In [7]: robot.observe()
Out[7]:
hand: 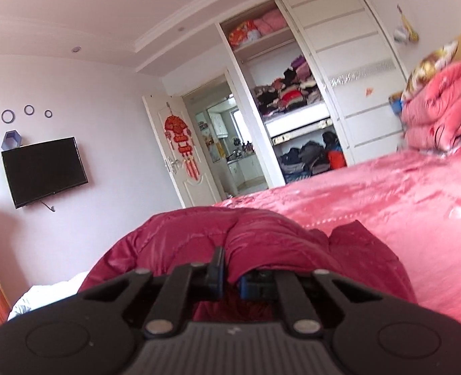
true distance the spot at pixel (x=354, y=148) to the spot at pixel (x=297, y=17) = 1.42 m
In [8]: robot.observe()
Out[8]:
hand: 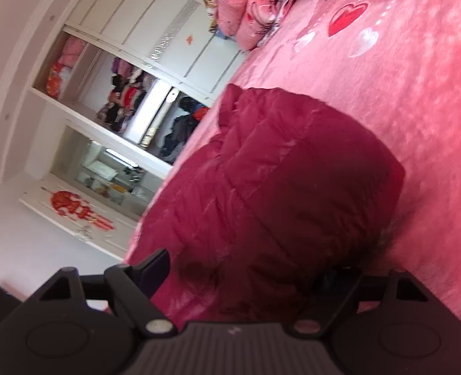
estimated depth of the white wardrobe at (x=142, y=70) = 2.07 m
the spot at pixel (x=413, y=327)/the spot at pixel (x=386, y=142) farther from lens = the spot at pixel (x=386, y=142)
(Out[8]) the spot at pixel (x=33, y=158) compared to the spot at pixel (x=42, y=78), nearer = the spot at pixel (x=42, y=78)
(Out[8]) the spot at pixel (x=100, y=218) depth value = 2.59 m
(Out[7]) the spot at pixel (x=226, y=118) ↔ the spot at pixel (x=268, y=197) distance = 2.62 m
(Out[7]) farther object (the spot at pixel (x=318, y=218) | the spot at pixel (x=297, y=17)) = the spot at pixel (x=297, y=17)
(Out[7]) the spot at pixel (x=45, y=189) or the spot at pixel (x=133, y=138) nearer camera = the spot at pixel (x=45, y=189)
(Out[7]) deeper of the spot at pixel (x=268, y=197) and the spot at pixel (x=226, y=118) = the spot at pixel (x=226, y=118)
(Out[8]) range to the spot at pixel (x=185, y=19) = 1.87 m
